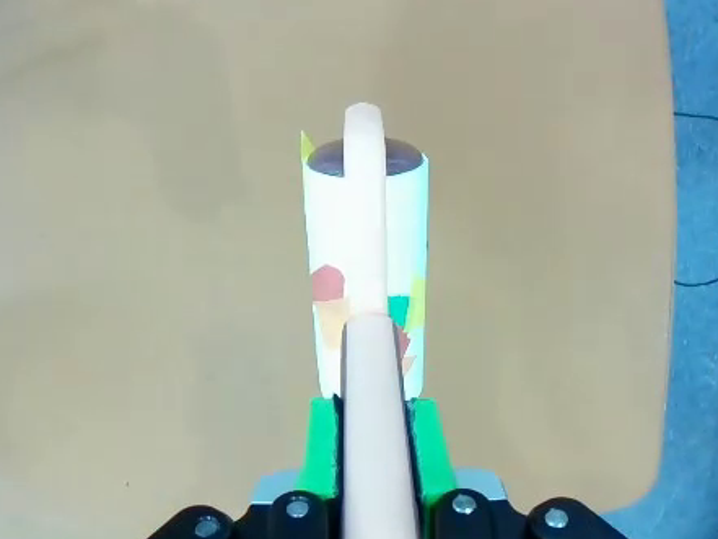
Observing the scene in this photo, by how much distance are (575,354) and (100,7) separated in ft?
1.397

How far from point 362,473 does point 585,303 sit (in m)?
0.334

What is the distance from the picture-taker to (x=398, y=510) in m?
0.107

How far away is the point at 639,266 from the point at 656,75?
0.139 metres

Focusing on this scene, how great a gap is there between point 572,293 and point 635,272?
0.052 meters

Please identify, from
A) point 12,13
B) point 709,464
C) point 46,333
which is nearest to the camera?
point 12,13

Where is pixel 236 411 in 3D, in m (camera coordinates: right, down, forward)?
(-0.094, 0.107, 0.436)

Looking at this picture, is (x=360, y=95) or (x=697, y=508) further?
(x=697, y=508)

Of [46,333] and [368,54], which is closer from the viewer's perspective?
[368,54]

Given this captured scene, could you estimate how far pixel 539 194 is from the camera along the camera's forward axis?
38.7 cm

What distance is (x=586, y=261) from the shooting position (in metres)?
0.399

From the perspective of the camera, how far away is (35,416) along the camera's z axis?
1.460ft

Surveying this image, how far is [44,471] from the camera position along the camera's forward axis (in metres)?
0.460

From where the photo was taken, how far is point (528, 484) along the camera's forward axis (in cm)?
44.9

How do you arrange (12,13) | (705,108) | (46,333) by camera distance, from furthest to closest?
1. (705,108)
2. (46,333)
3. (12,13)

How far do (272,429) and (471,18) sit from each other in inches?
12.90

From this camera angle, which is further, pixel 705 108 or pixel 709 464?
pixel 709 464

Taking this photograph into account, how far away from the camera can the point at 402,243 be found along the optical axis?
182 mm

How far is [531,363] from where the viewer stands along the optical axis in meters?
0.421

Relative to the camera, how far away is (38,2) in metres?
0.356

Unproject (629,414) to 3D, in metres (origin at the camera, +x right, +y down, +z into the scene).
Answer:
(0.216, 0.115, 0.430)

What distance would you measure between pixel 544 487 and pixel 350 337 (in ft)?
1.196

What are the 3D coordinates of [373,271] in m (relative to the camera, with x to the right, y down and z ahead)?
(0.004, 0.000, 0.170)
